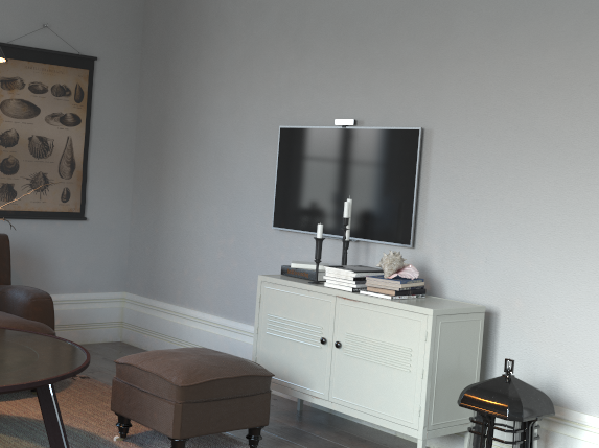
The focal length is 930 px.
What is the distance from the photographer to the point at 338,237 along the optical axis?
5100 mm

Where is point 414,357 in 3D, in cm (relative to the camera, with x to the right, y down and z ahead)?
(50, 58, 409)

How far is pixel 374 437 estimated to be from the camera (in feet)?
15.5

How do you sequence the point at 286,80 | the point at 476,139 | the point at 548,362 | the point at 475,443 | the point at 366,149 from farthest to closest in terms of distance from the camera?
the point at 286,80
the point at 366,149
the point at 476,139
the point at 548,362
the point at 475,443

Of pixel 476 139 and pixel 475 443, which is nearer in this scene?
pixel 475 443

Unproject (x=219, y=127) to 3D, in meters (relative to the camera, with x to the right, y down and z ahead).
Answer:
(-0.52, -0.62, 5.94)

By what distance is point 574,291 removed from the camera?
4.12 m

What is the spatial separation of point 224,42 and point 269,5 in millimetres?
458

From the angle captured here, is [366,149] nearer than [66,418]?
No

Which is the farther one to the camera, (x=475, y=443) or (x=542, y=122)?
(x=542, y=122)

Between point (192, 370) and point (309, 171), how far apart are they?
1684mm

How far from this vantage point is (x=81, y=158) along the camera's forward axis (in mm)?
6311

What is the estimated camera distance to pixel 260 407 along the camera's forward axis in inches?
164

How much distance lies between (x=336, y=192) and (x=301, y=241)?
42 centimetres

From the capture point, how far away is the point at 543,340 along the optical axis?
4.23m

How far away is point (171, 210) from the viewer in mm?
6302

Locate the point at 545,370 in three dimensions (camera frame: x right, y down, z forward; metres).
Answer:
(1.09, 0.65, 4.22)

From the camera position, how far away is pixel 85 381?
5.30m

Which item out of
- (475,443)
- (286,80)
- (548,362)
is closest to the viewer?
(475,443)

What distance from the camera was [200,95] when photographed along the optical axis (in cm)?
609

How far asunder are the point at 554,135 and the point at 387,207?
0.99 meters

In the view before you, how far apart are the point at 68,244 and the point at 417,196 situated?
273 cm

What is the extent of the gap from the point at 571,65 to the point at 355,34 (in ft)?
4.37
